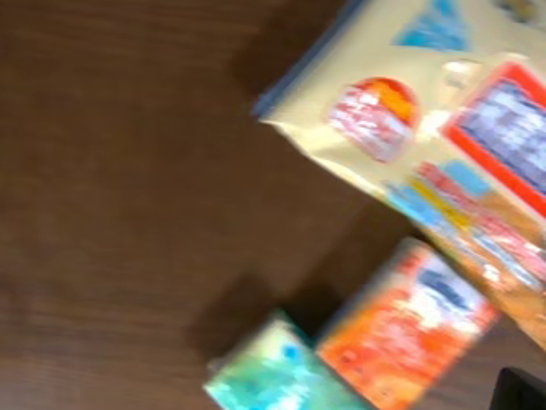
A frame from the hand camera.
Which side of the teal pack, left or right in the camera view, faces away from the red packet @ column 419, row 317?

Left

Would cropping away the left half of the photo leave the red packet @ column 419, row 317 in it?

Yes

